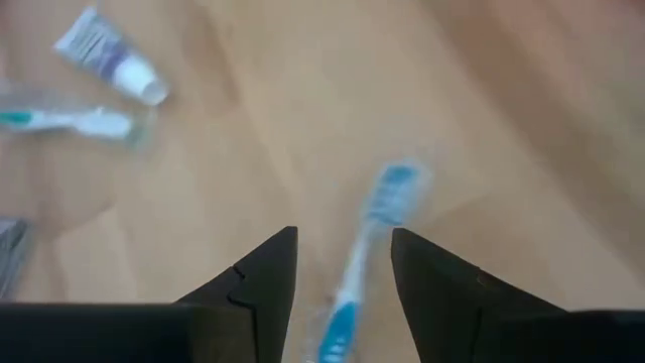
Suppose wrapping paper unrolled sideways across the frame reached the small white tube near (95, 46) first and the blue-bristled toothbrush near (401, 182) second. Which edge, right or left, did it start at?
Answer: left
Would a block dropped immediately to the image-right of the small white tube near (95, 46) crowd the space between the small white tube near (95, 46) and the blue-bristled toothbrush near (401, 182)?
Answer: yes
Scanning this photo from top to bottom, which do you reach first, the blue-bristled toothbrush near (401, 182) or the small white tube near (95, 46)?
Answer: the small white tube
